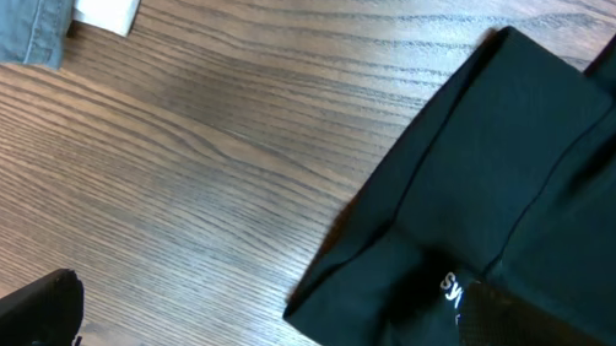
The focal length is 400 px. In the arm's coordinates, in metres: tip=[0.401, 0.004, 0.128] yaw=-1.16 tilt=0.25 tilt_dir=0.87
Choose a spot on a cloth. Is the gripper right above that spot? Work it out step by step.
Cloth: pixel (511, 194)
Spot straight below the gripper: (300, 158)
Error right in the image ≈ 0.111 m
Error up in the image ≈ -0.012 m
Image right, in the arm's axes = (cos(yaw), sin(yaw)) = (cos(-1.16), sin(-1.16)) = (0.399, -0.917)
Image up, in the arm's axes = (-sin(yaw), cos(yaw)) = (0.917, 0.399)
Move = error right × image right + error up × image up = 0.111 × (0.399, -0.917) + (-0.012) × (0.917, 0.399) = (0.033, -0.107) m
Target = tip + move = (0.401, 0.004) + (0.033, -0.107) = (0.434, -0.103) m
Distance to move = √(0.033² + (-0.107)²) = 0.112 m
Lined up (within 0.02 m)? 0.112 ≥ 0.02, so no
